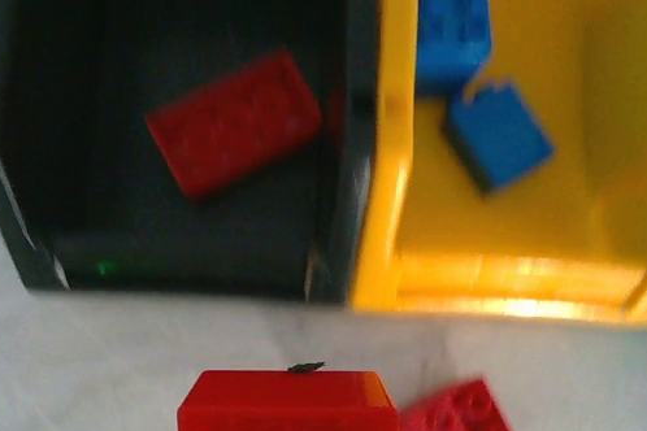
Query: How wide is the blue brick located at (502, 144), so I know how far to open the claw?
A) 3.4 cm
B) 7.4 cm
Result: A
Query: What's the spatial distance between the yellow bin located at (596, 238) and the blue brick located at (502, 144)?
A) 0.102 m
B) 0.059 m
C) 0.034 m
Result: B
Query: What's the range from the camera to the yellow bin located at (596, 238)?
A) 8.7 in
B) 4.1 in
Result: A
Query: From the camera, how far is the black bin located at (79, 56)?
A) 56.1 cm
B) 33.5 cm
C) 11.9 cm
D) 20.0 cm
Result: D
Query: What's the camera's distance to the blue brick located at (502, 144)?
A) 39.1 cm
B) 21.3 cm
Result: B
